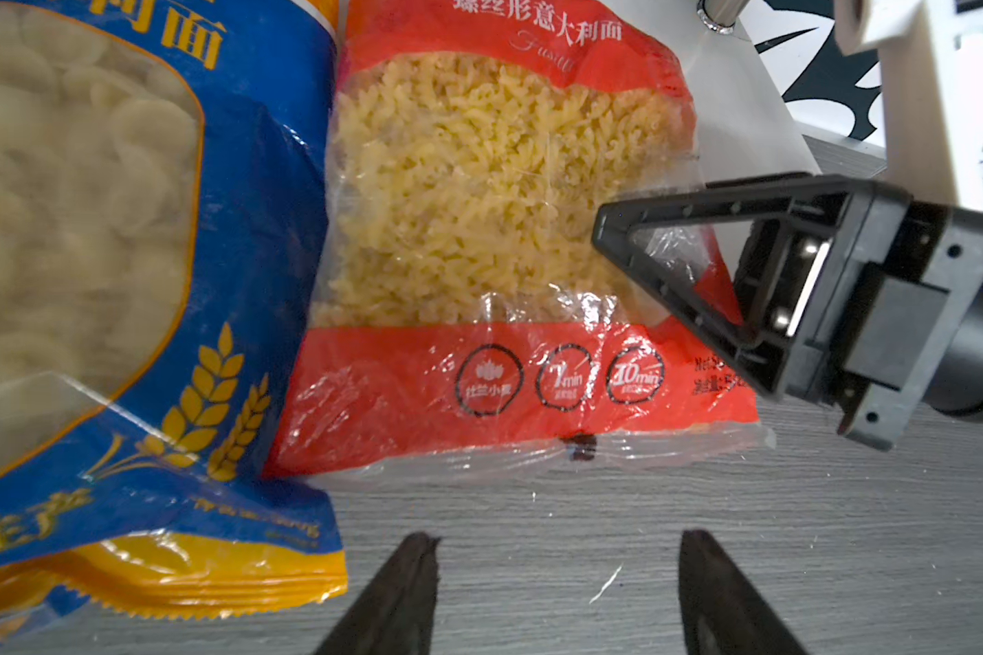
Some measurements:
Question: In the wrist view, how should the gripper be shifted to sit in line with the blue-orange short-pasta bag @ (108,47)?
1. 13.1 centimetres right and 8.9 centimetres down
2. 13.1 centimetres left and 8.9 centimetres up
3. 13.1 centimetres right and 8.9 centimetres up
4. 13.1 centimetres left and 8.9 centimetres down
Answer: 2.

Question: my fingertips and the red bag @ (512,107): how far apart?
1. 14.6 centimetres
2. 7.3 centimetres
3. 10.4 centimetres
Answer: 1.

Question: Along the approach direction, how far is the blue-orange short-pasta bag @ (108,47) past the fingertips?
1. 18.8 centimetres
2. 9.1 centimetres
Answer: 2.

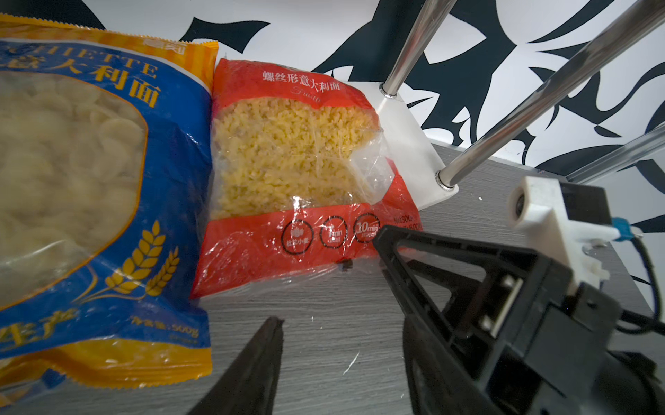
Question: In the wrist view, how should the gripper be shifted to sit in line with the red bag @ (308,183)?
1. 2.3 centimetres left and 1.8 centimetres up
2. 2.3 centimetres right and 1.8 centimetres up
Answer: 1.

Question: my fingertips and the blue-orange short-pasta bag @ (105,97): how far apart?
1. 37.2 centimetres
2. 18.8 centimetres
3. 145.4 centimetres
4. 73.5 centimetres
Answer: 2.

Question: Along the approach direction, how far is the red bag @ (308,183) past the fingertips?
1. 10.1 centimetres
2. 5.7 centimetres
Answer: 1.

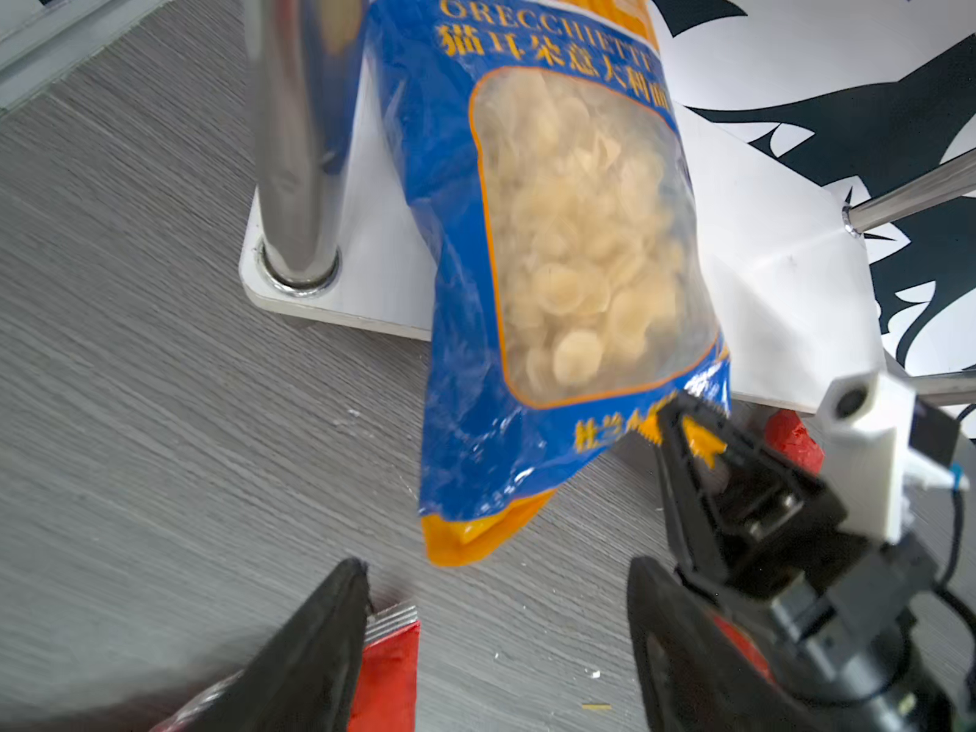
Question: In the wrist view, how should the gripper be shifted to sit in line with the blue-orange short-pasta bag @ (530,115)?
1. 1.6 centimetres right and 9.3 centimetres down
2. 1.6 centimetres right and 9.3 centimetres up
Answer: 2.

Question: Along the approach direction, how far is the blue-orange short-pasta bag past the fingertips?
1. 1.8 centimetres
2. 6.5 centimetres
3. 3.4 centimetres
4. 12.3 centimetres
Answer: 4.

